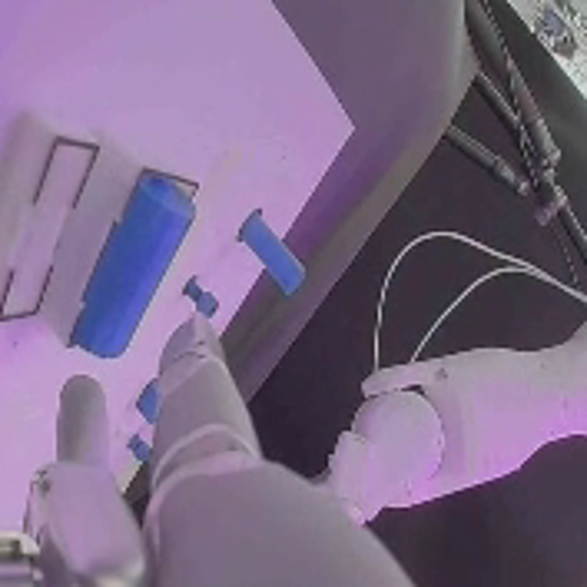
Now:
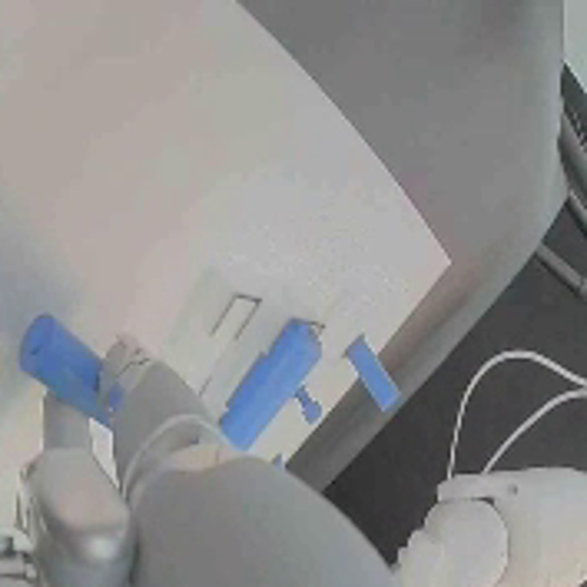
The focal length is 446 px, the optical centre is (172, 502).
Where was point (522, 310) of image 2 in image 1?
[438, 190]
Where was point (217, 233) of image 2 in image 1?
[27, 65]
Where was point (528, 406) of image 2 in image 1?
[453, 287]
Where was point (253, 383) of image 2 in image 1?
[113, 261]
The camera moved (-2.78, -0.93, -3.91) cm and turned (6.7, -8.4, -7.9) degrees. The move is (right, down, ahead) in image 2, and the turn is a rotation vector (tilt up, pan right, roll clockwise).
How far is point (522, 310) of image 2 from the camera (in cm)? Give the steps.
Same point in image 1: (438, 190)
Lens distortion: too large to triangulate
Estimated depth ≈ 56.9 cm
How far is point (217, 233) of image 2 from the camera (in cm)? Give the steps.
Same point in image 1: (27, 65)
Lens distortion: too large to triangulate
Estimated depth ≈ 14.9 cm
